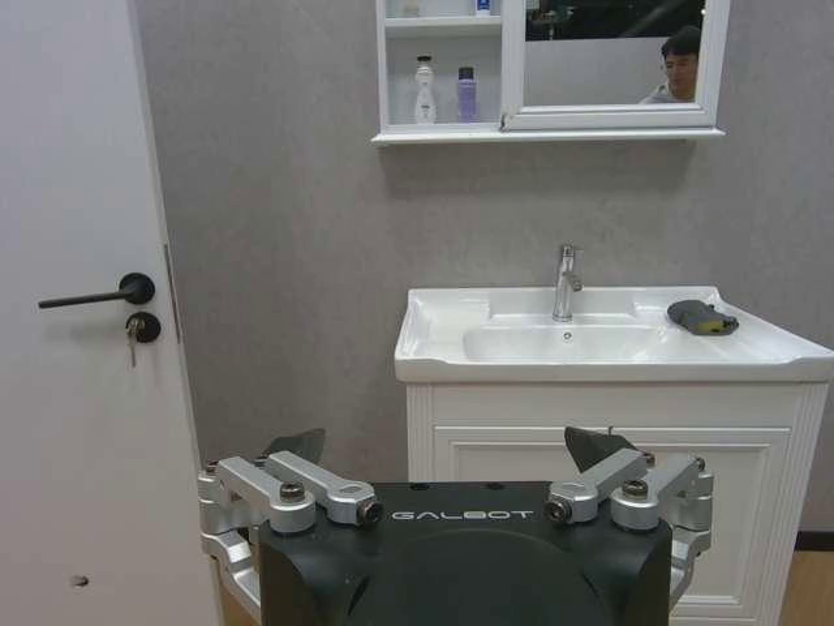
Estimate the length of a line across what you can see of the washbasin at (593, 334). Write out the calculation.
True size ≈ 80.0 cm
Opposite edges: (400, 335), (790, 333)
Apparent size = √((790 - 400)² + (335 - 333)²) = 390 px
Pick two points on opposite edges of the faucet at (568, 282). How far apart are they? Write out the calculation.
True size ≈ 19.3 cm
Opposite edges: (565, 320), (572, 245)
Apparent size = √((572 - 565)² + (320 - 245)²) = 75 px
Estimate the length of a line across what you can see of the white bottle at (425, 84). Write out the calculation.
True size ≈ 14.8 cm
Opposite edges: (425, 56), (425, 124)
Apparent size = 124 - 56 = 68 px
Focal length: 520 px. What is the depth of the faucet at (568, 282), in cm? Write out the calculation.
Depth = focal length · true size / apparent size = 520 · 19.3 / 75 = 133.8 cm
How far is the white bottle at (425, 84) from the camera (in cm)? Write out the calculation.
Depth = focal length · true size / apparent size = 520 · 14.8 / 68 = 113.2 cm
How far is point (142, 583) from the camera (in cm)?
96.1
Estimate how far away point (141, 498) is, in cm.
91.8
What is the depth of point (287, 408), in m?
1.512
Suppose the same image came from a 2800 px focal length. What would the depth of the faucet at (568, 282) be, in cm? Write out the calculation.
Depth = focal length · true size / apparent size = 2800 · 19.3 / 75 = 720.5 cm
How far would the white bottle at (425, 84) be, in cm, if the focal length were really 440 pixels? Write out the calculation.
Depth = focal length · true size / apparent size = 440 · 14.8 / 68 = 95.8 cm
